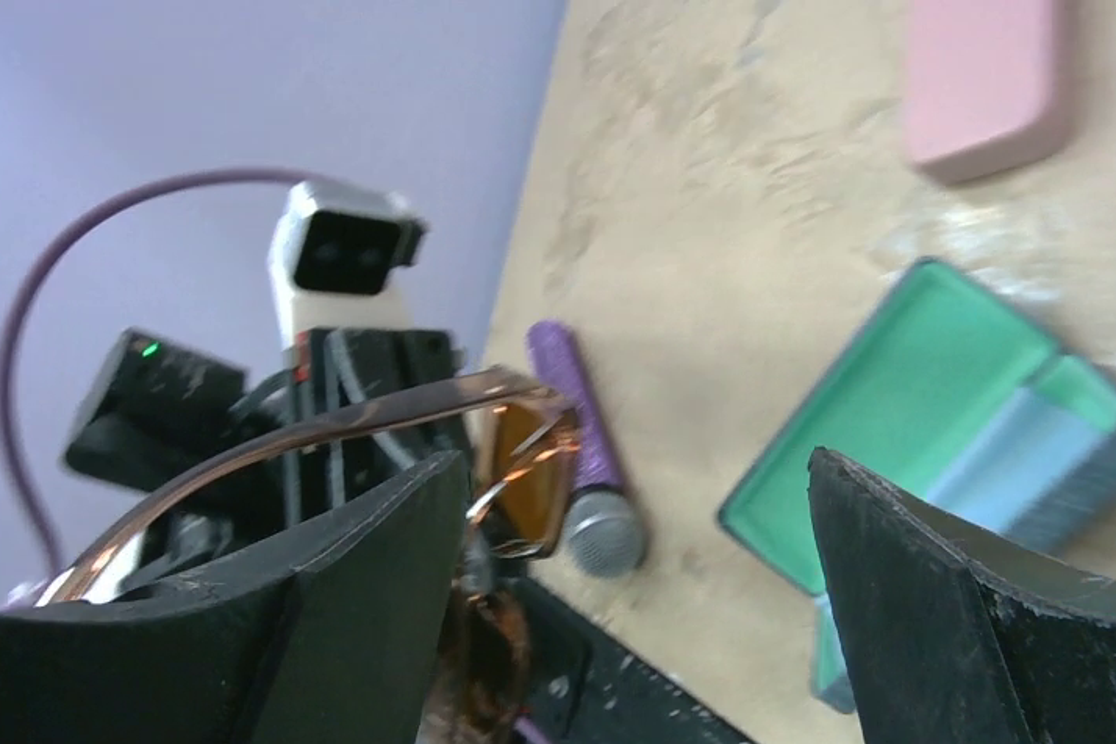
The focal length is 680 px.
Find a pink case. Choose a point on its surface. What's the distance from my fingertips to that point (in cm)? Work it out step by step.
Where the fingertips would meet: pixel (630, 505), depth ≈ 14.8 cm
Pink case: pixel (988, 46), depth ≈ 29.3 cm
Forward = object depth - fingertip depth = 29.3 - 14.8 = 14.5 cm
Right of the fingertips ≈ 15.4 cm
Down from the fingertips ≈ -17.4 cm
Straight-line distance = √(forward² + right² + down²) = √(14.5² + 15.4² + (-17.4)²) = 27.4 cm
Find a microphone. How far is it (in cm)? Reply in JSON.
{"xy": [605, 527], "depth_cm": 43.6}
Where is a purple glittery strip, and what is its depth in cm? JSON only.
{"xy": [550, 343], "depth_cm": 56.8}
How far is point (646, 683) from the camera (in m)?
0.429
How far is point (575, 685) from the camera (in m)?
0.477
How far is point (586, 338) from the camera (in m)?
0.578
